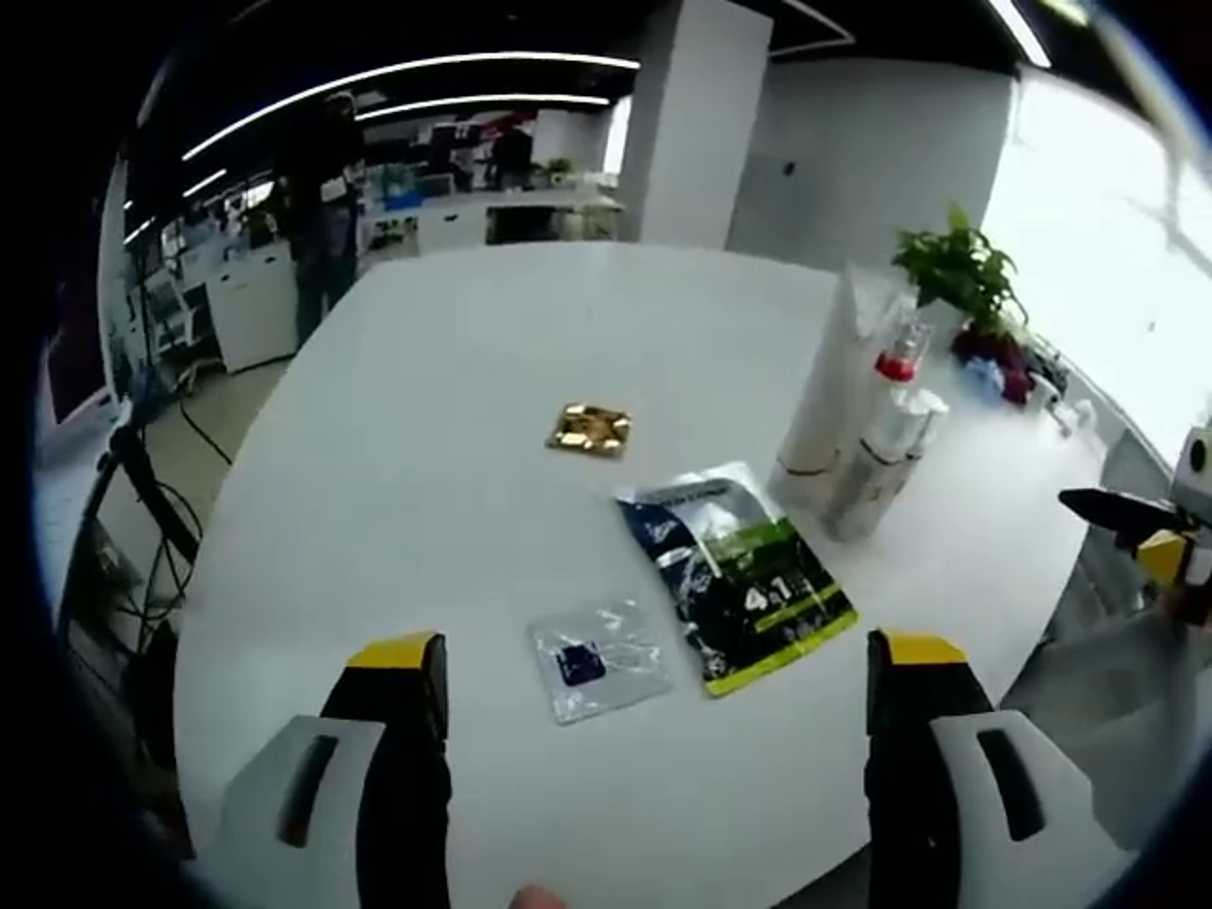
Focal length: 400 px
Operator: How wide is the small gold packet at 591,430 from the gripper's point of view? Round it.
Robot: 6 centimetres
Operator: Checking: how far is the small gold packet at 591,430 from my camera right now? Round it.
Robot: 34 centimetres
